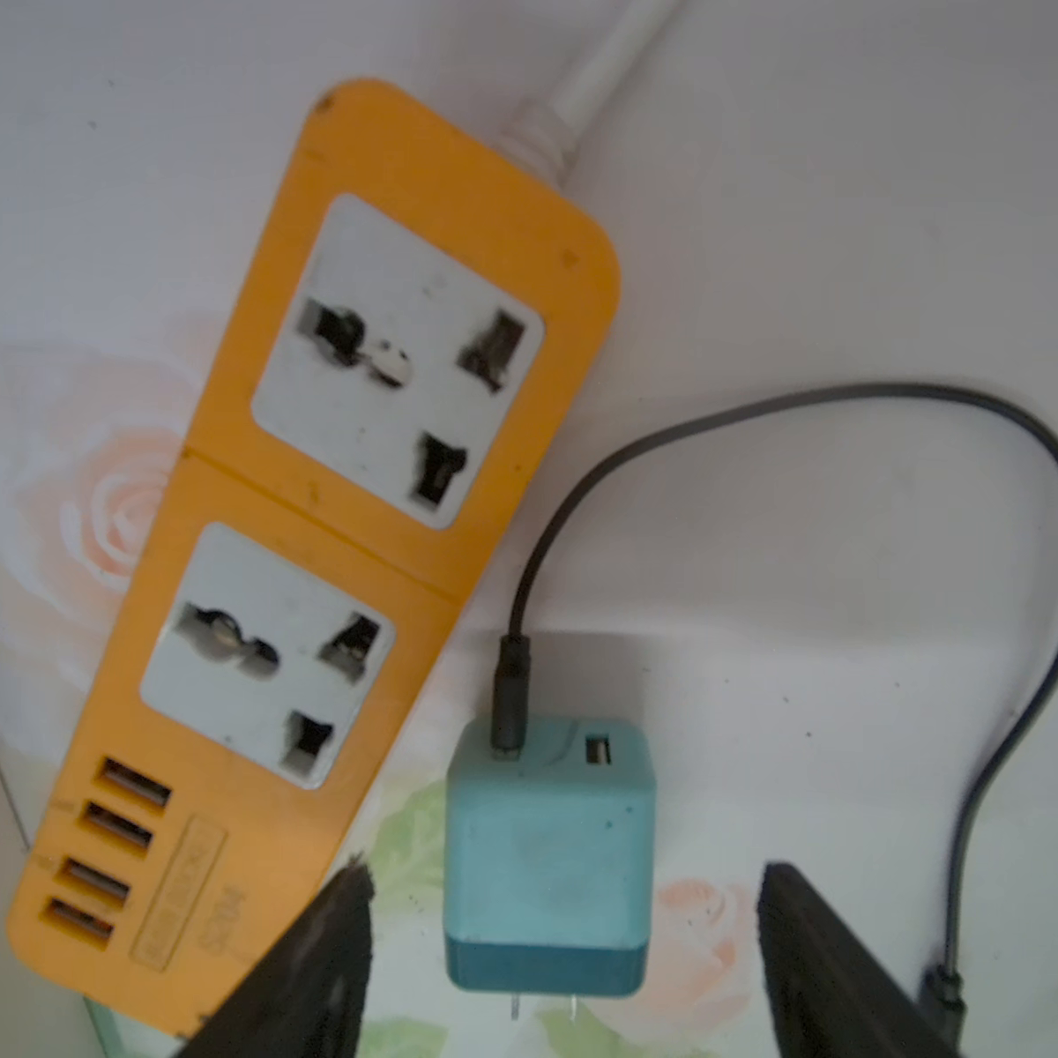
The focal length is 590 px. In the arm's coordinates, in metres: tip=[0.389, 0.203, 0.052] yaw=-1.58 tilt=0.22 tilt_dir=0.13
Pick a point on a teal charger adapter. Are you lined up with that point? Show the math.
Teal charger adapter: pixel (549, 860)
Going straight down, the gripper lands at: (572, 829)
Offset right in the image: about -0.004 m
Offset up in the image: about -0.006 m
Image right, in the arm's axes = (cos(yaw), sin(yaw)) = (cos(-1.58), sin(-1.58)) = (-0.009, -1.000)
Image up, in the arm's axes = (-sin(yaw), cos(yaw)) = (1.000, -0.009)
Move = offset right * image right + offset up * image up = -0.004 * (-0.009, -1.000) + (-0.006) * (1.000, -0.009) = (-0.006, 0.004) m
New position = tip + move = (0.389, 0.203) + (-0.006, 0.004) = (0.383, 0.207) m
Length of the move = sqrt((-0.006)^2 + 0.004^2) = 0.007 m
Lined up (within 0.02 m)? 0.007 < 0.02, so yes
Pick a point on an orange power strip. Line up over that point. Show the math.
Orange power strip: pixel (320, 512)
Going straight down, the gripper lands at: (572, 829)
Offset right in the image: about -0.041 m
Offset up in the image: about 0.055 m
Image right, in the arm's axes = (cos(yaw), sin(yaw)) = (cos(-1.58), sin(-1.58)) = (-0.009, -1.000)
Image up, in the arm's axes = (-sin(yaw), cos(yaw)) = (1.000, -0.009)
Move = offset right * image right + offset up * image up = -0.041 * (-0.009, -1.000) + 0.055 * (1.000, -0.009) = (0.055, 0.041) m
New position = tip + move = (0.389, 0.203) + (0.055, 0.041) = (0.444, 0.244) m
Length of the move = sqrt(0.055^2 + 0.041^2) = 0.069 m
Lined up already (within 0.02 m)? 0.069 >= 0.02, so no
